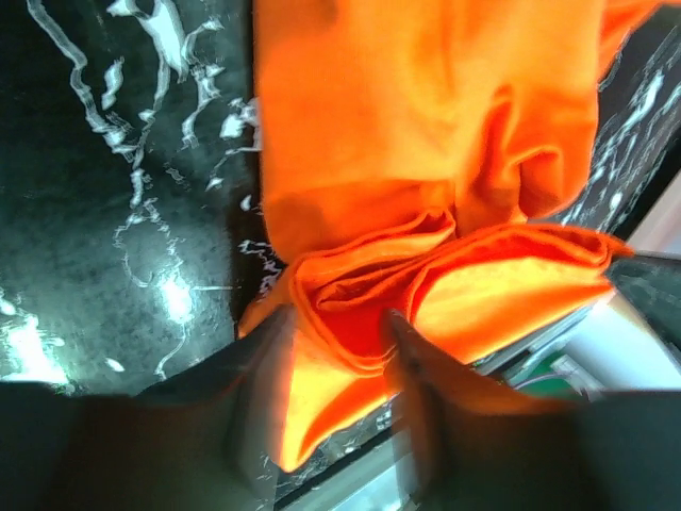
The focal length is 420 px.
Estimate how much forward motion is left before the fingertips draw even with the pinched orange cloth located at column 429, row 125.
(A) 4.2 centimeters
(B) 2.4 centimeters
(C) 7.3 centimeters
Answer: (A)
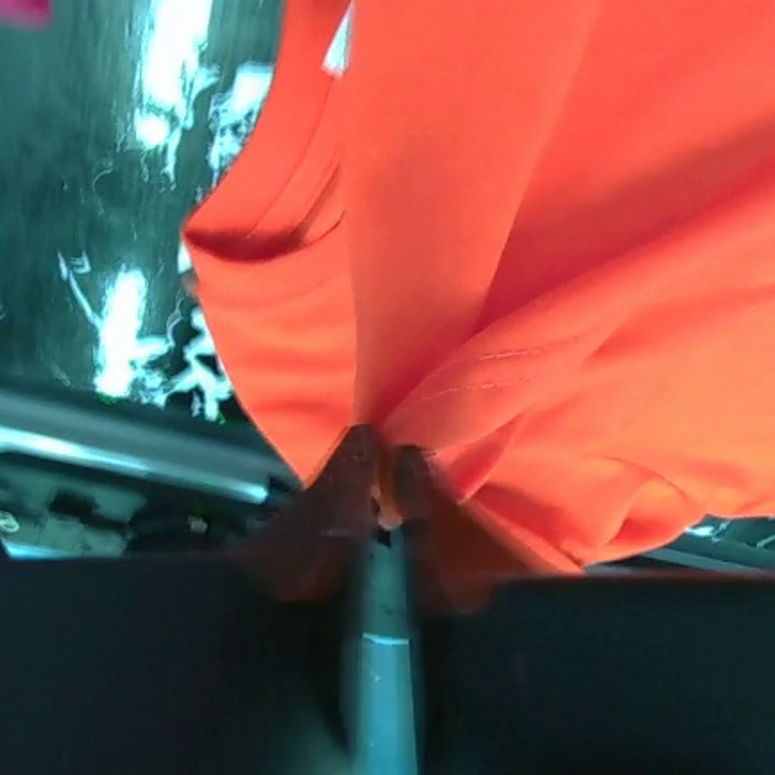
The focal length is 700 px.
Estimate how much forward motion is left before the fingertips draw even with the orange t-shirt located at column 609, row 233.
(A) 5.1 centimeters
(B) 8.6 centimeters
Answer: (B)
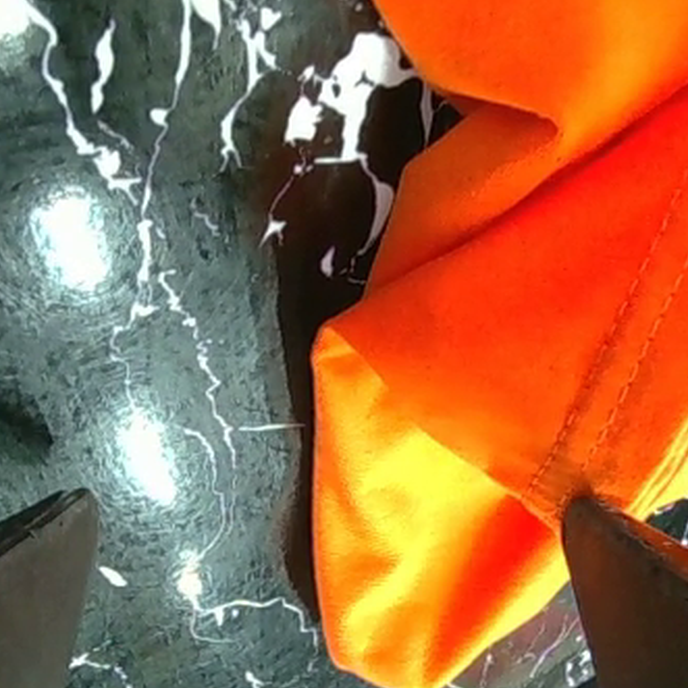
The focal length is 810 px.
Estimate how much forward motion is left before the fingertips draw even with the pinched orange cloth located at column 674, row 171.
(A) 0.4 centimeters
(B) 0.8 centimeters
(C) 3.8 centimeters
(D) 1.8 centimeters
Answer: (C)
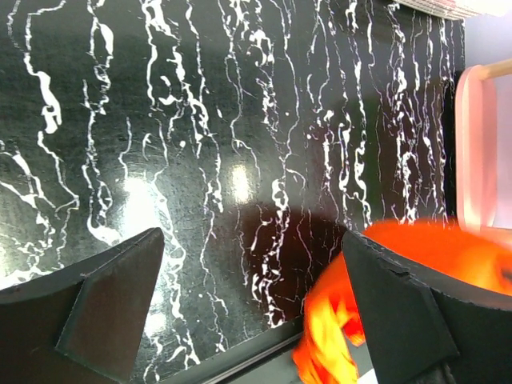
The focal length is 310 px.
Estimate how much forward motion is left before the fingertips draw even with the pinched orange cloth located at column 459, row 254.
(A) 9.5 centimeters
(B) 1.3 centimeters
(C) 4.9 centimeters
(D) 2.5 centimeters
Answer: (C)
